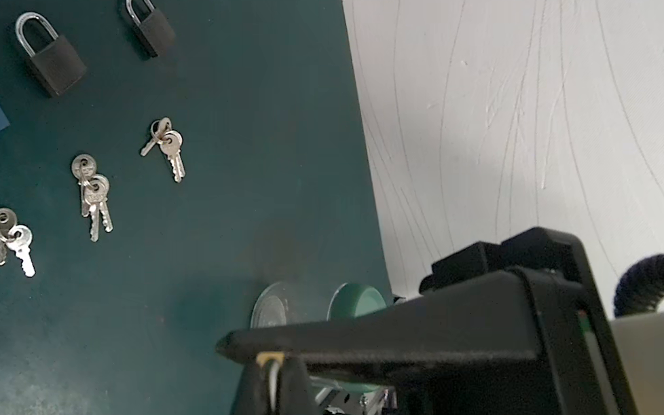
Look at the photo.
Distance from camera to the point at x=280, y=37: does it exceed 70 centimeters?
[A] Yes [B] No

[B]

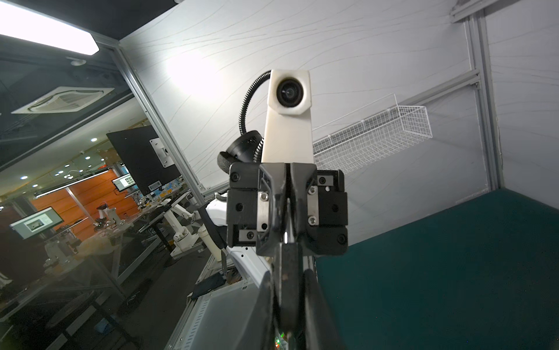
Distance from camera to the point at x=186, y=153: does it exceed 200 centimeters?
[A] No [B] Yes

[A]

